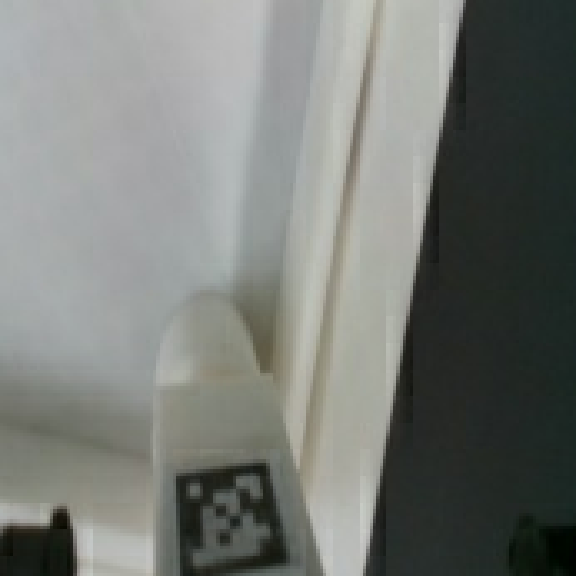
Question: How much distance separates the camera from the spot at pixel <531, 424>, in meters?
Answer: 0.200

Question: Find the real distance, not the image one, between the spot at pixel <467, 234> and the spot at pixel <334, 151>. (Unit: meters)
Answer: 0.066

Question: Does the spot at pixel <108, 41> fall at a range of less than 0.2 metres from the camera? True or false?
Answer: True

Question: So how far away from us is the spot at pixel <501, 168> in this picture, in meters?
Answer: 0.180

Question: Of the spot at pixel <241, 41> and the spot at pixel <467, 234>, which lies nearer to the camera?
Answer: spot at pixel <241, 41>

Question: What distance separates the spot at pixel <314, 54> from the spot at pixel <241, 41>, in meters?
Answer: 0.022

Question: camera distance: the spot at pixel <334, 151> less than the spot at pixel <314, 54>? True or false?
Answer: True

